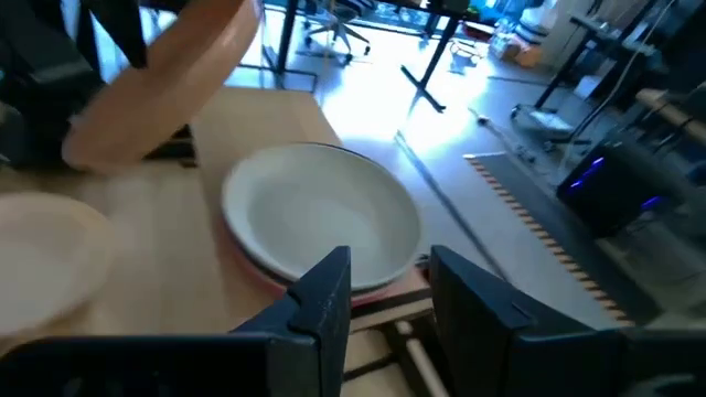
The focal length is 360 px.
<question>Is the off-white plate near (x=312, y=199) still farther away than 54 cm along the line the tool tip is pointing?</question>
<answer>no</answer>
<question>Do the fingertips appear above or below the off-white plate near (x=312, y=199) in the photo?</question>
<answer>The fingertips appear below the off-white plate near (x=312, y=199) in the photo.</answer>
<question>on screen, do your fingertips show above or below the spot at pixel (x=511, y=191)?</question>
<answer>The fingertips appear below the spot at pixel (x=511, y=191) in the 2D image.</answer>
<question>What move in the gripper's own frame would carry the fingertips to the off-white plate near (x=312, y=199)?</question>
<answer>Move the gripper 6.1 cm left, 7.7 cm down and 25.7 cm forward.</answer>
